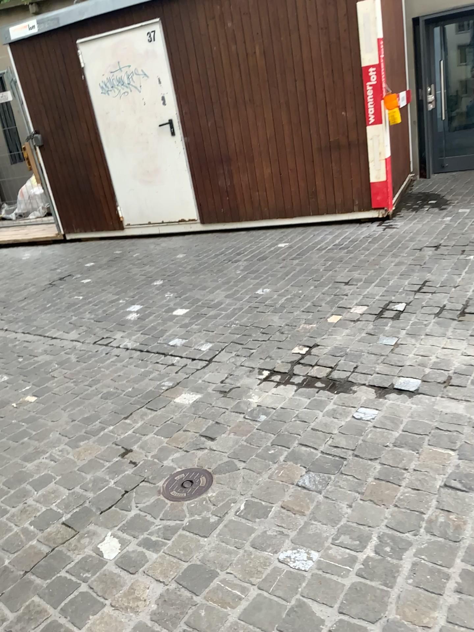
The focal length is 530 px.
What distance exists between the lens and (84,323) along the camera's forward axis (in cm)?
390

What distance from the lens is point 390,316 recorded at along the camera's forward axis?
3104 mm

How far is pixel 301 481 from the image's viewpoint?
6.01 ft

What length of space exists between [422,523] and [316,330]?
1.63 metres

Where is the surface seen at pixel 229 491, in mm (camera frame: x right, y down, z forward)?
(-22, 634, 1835)

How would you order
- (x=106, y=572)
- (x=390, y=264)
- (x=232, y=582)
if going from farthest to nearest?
(x=390, y=264)
(x=106, y=572)
(x=232, y=582)

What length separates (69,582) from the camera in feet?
5.06

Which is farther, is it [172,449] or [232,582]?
[172,449]

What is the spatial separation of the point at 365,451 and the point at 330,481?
22 cm

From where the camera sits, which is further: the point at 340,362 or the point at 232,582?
the point at 340,362

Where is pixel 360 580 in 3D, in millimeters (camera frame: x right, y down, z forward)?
(329, 716, 1392)

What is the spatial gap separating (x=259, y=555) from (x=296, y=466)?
448mm

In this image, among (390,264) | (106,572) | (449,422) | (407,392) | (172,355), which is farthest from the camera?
(390,264)

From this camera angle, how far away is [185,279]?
14.8ft

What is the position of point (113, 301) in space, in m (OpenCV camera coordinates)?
(-0.99, -0.06, 4.27)

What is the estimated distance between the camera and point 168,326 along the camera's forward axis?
3.59 meters

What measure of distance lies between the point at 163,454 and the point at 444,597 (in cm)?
116

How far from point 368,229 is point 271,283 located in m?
1.42

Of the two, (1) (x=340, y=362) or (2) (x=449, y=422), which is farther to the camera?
(1) (x=340, y=362)

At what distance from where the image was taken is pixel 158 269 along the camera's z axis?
16.1ft

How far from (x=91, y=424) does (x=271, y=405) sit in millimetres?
843

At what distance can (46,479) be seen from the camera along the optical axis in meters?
2.08

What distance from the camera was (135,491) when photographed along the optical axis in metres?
1.91
